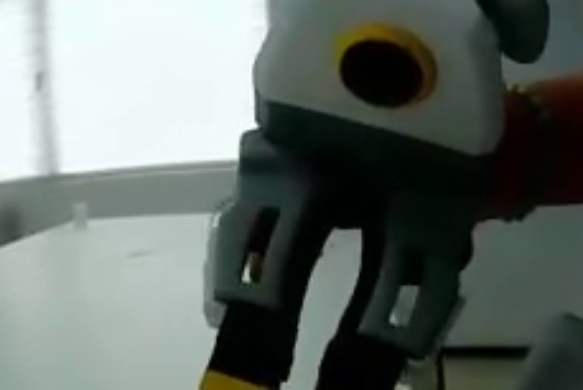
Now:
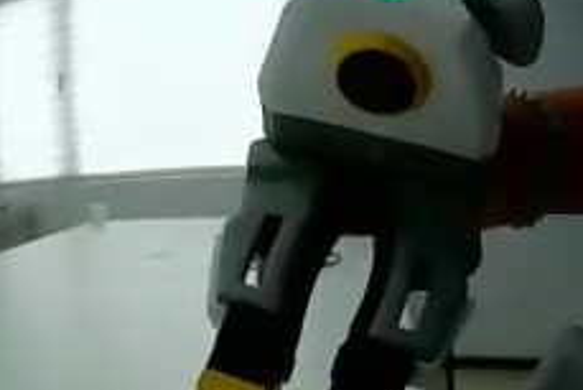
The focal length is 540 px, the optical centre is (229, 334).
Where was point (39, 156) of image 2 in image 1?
[19, 156]
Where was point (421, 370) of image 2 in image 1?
[411, 367]
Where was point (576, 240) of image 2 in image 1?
[560, 229]
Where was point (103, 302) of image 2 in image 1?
[86, 301]
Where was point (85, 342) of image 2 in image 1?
[69, 343]
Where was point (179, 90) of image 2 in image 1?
[158, 87]
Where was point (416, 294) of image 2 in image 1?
[407, 289]
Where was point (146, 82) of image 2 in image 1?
[124, 80]
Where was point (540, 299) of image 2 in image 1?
[524, 287]
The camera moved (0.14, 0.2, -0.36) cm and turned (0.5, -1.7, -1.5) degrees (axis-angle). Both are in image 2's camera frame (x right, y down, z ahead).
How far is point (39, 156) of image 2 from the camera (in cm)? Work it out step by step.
Match in image 1: (19, 156)
Lens distortion: too large to triangulate
Depth ≈ 284.6 cm
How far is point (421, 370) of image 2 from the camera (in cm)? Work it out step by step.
Match in image 1: (411, 367)
Lens distortion: too large to triangulate
Depth ≈ 15.5 cm
